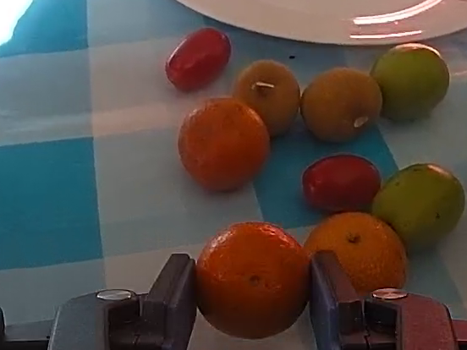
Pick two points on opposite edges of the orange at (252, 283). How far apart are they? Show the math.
Physical span ~ 2.6 cm
Endpoints: (252, 222), (252, 338)
Span in the image = 338 - 222 = 116 px
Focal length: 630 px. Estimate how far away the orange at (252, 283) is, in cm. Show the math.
Depth = focal length * physical span / span in the image = 630 * 2.6 / 116 = 14.1 cm
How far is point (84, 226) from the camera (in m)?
0.21
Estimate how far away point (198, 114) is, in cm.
21.7
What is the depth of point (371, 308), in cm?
10.7
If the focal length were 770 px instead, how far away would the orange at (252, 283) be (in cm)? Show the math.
Depth = focal length * physical span / span in the image = 770 * 2.6 / 116 = 17.3 cm
